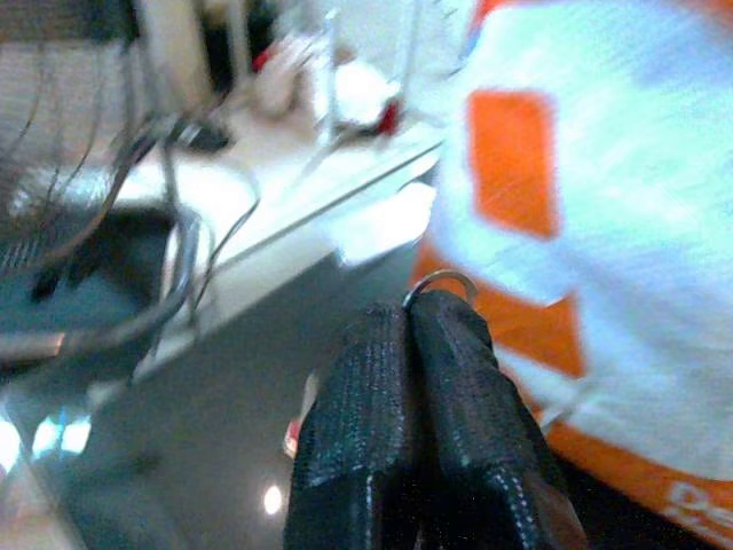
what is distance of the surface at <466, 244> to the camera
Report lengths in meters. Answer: 0.216
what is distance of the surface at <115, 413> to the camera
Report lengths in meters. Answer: 0.260
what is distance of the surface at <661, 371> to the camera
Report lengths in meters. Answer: 0.168
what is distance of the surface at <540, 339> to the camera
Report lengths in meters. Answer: 0.200
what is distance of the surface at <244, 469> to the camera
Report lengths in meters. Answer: 0.243
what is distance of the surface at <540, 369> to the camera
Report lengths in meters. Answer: 0.208
